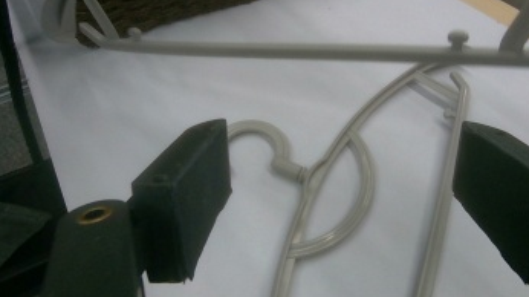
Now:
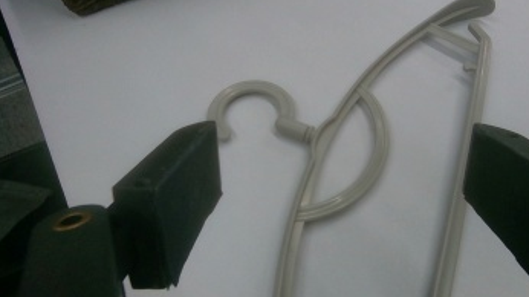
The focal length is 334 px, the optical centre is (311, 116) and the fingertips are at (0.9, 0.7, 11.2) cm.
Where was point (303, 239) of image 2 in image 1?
[293, 276]
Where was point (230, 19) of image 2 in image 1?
[231, 57]
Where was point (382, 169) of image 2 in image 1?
[368, 209]
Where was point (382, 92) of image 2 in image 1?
[370, 135]
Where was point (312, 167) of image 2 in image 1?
[304, 206]
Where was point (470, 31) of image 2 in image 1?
[451, 79]
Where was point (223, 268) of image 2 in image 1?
out of view
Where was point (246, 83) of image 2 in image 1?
[245, 122]
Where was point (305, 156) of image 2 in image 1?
[297, 195]
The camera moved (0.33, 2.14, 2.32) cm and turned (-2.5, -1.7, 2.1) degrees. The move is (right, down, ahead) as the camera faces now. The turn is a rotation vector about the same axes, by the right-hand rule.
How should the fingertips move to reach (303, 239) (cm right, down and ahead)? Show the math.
In image 1: (293, 276)
Lens distortion: small
Corrected for the turn = (293, 276) rotated by (2.5, 1.7, -2.1) degrees = (309, 259)
Disparity in y = 259 − 239 = 20 px
Pixels from centre = 259 − 116 = 143 px
Depth = (focal length × move down − pixels from centre × move ahead) ÷ disparity = (334 × 2.14 − 143 × 2.32) ÷ 20 = (714.76 − 331.76) ÷ 20 = 383 ÷ 20 = 19.1 cm
Right of the camera = (x − centre x) × depth ÷ focal length = (303 − 311) × 19.1 ÷ 334 = -0.5 cm
Down from the camera = (y − centre y) × depth ÷ focal length = (239 − 116) × 19.1 ÷ 334 = 7.0 cm
Offset = (right, down, depth) − fingertips = (-0.5, 7.0, 19.1) − (0.9, 0.7, 11.2) = (-1.4, 6.3, 7.9) cm
If I closed now, would that point be between the fingertips? no
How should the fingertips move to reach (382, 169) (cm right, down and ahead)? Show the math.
In image 1: (368, 209)
Lens distortion: small
Corrected for the turn = (368, 209) rotated by (2.5, 1.7, -2.1) degrees = (381, 192)
Disparity in y = 192 − 169 = 23 px
Pixels from centre = 192 − 116 = 76 px
Depth = (focal length × move down − pixels from centre × move ahead) ÷ disparity = (334 × 2.14 − 76 × 2.32) ÷ 23 = (714.76 − 176.32) ÷ 23 = 538.44 ÷ 23 = 23.4 cm
Right of the camera = (x − centre x) × depth ÷ focal length = (382 − 311) × 23.4 ÷ 334 = 5.0 cm
Down from the camera = (y − centre y) × depth ÷ focal length = (169 − 116) × 23.4 ÷ 334 = 3.7 cm
Offset = (right, down, depth) − fingertips = (5.0, 3.7, 23.4) − (0.9, 0.7, 11.2) = (4.1, 3.0, 12.2) cm
If I closed now, would that point be between the fingertips? no
